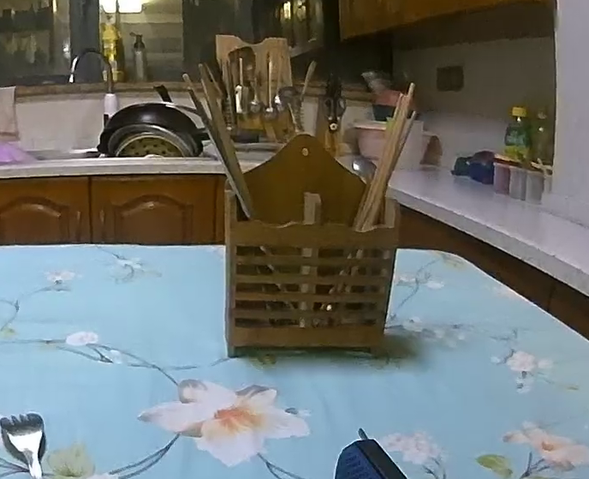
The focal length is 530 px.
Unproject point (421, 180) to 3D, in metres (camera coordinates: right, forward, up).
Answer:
(0.360, 1.439, 0.164)

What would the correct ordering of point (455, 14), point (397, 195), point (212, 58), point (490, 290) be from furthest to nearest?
point (212, 58) > point (455, 14) > point (397, 195) > point (490, 290)

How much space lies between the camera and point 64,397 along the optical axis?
0.343 metres

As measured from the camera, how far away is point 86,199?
4.571ft

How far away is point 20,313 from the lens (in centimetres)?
47.9

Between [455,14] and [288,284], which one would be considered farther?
[455,14]

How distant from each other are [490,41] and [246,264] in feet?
5.122

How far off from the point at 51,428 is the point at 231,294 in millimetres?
185

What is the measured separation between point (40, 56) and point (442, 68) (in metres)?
1.586

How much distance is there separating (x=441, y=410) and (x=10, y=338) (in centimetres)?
37.6

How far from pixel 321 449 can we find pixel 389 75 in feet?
7.109

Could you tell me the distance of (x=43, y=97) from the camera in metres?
1.776

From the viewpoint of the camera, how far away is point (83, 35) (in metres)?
1.915

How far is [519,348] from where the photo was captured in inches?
20.15

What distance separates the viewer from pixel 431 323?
55.7 cm

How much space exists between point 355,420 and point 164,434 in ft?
0.451

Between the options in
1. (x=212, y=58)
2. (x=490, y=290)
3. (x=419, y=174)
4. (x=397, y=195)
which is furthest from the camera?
(x=212, y=58)

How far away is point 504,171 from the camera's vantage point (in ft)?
4.316

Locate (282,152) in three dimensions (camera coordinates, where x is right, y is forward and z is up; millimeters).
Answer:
(-9, 483, 79)

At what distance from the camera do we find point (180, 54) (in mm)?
2038

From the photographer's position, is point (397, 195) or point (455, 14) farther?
point (455, 14)

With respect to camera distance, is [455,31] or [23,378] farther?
[455,31]

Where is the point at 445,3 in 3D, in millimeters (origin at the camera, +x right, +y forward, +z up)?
(479, 1380, 660)
